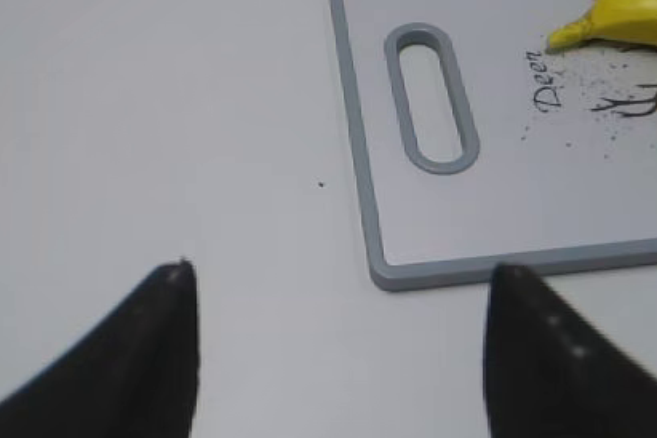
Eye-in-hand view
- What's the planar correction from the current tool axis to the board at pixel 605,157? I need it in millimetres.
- Move the gripper 140 millimetres to the right and 91 millimetres down.
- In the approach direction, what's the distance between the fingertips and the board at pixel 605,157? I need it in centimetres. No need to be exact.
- Around 27 centimetres to go.
